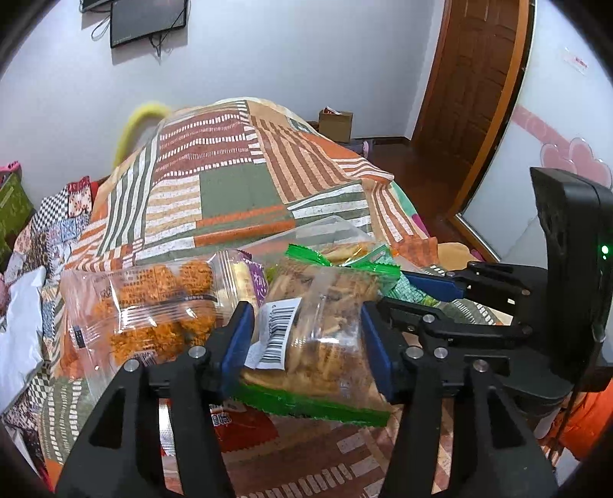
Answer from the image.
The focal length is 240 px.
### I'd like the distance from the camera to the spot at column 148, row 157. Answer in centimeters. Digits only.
34.7

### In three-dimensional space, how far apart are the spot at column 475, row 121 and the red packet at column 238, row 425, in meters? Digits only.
2.059

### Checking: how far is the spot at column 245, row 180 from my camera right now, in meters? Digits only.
0.330

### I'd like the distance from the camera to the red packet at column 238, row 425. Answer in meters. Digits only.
0.085

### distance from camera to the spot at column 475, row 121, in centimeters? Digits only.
125.9

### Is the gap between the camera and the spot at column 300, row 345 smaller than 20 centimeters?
yes

